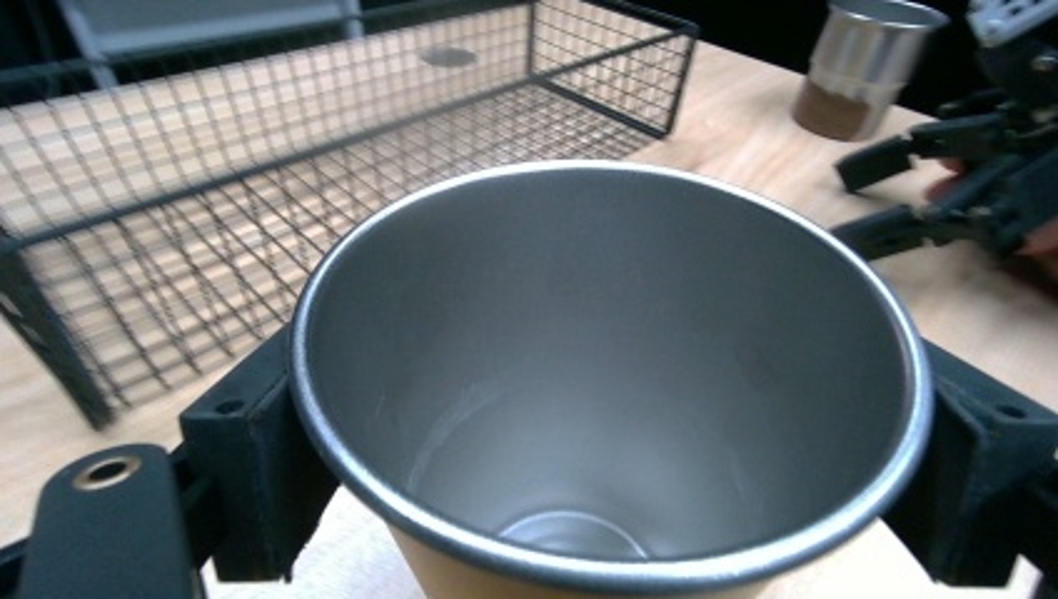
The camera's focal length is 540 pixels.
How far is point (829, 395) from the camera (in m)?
0.078
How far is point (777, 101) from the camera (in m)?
0.465
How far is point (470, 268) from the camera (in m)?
0.097
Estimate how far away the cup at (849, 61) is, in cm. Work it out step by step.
True size ≈ 6.7 cm
Edges: (814, 49), (905, 82)
Apparent size = sqrt((905 - 814)^2 + (82 - 49)^2) = 97 px
Distance = focal length * true size / apparent size = 540 * 6.7 / 97 = 37.3 cm
